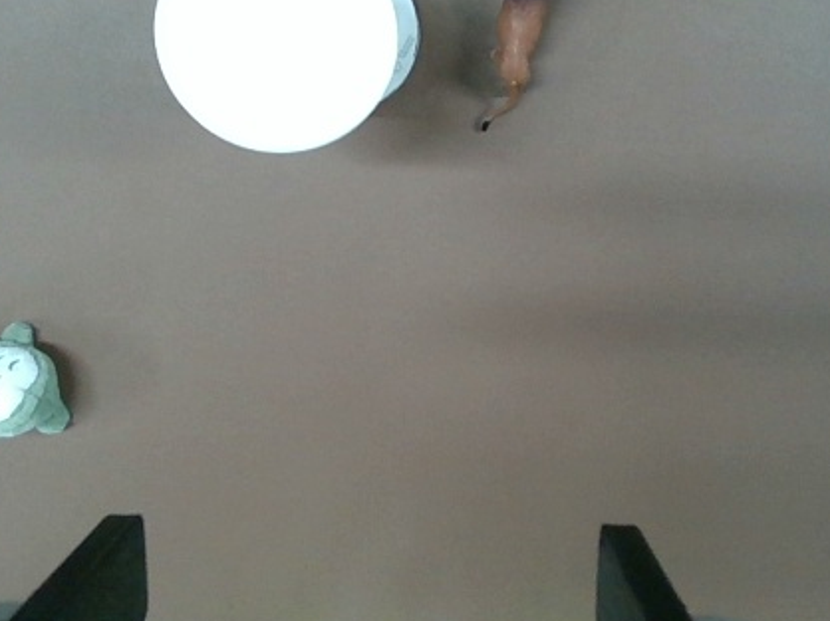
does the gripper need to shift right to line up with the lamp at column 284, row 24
No.
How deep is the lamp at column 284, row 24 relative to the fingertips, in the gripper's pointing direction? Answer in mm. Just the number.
217
